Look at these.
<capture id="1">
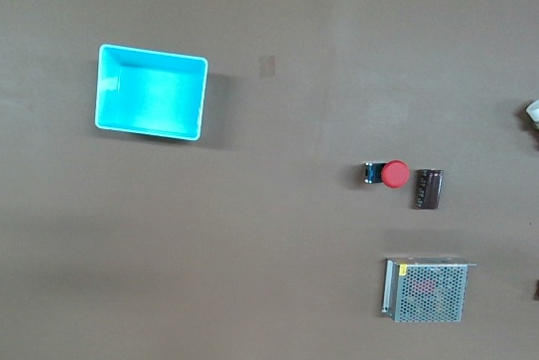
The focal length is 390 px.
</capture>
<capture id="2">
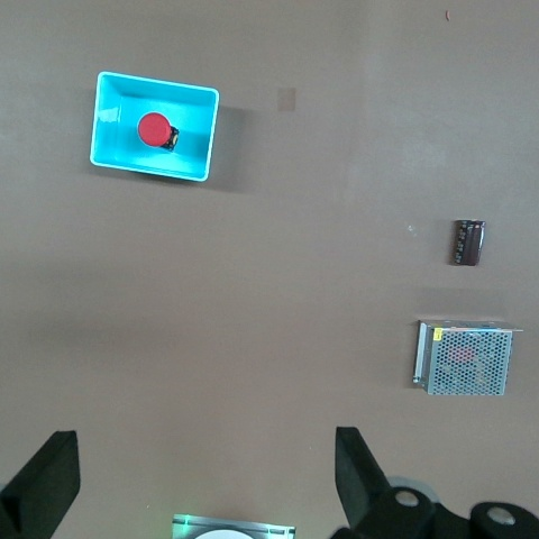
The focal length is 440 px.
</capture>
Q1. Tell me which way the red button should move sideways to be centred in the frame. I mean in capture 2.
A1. right

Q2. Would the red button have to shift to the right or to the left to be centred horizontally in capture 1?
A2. left

